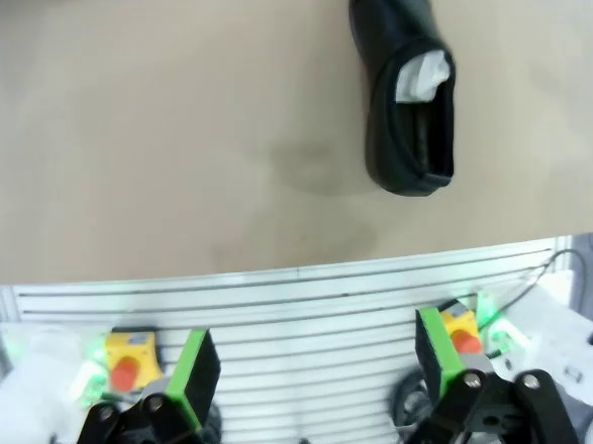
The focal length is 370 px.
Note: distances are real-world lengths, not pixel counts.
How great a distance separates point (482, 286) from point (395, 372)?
207mm

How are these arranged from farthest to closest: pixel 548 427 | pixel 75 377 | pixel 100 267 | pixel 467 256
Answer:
pixel 467 256
pixel 75 377
pixel 100 267
pixel 548 427

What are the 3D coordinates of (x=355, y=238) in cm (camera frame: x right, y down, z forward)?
(6.0, 1.7, 37.5)

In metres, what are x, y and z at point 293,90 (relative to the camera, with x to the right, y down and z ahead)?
(-0.004, -0.129, 0.343)

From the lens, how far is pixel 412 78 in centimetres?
27.2

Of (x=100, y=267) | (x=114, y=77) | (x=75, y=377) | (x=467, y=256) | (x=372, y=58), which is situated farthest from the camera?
(x=467, y=256)

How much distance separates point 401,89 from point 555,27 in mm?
316

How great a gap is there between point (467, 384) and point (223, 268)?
0.30 meters

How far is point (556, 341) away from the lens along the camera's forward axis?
1.420ft

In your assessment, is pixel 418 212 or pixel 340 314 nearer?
pixel 418 212

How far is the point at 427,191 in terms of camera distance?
0.964ft

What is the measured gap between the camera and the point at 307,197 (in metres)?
0.36

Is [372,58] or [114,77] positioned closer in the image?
[372,58]

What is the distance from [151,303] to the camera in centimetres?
50.3

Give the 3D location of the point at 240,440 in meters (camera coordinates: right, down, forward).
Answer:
(-0.101, 0.385, 0.562)

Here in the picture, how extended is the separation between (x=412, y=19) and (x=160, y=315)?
1.624ft

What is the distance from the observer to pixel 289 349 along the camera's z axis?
539 millimetres

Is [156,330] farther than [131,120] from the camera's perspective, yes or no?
Yes

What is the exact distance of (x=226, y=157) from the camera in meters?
0.35

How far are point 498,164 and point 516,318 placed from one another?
301 millimetres

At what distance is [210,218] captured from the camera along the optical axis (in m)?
0.35

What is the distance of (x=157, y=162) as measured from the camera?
33.9 centimetres

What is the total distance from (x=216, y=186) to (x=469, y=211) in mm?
277
